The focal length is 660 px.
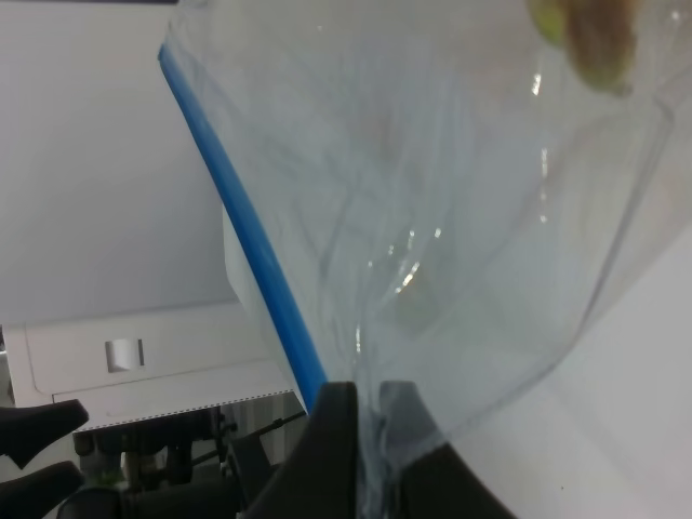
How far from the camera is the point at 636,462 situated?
8.51 inches

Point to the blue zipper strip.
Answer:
(243,243)

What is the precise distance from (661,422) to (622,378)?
1.8 centimetres

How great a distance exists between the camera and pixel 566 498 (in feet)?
0.829

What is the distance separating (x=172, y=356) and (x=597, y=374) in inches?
44.16

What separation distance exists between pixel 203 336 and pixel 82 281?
0.291 m

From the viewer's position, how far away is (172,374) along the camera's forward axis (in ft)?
4.220

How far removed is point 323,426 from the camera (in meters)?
0.094

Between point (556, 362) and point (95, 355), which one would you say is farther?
point (95, 355)

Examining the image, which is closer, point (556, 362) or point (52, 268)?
point (556, 362)

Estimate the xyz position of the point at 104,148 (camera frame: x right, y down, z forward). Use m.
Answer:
(-0.312, -0.143, 0.850)

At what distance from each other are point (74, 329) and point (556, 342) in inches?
42.36

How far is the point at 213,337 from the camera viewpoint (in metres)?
1.250

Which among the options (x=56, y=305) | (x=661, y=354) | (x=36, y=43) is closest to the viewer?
(x=661, y=354)

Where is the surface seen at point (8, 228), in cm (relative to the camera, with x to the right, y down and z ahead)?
(-46.1, -4.3, 90.2)

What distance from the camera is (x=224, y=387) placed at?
4.362 ft

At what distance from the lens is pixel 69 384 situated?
1.245 metres

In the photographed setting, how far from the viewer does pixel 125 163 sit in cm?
87.2
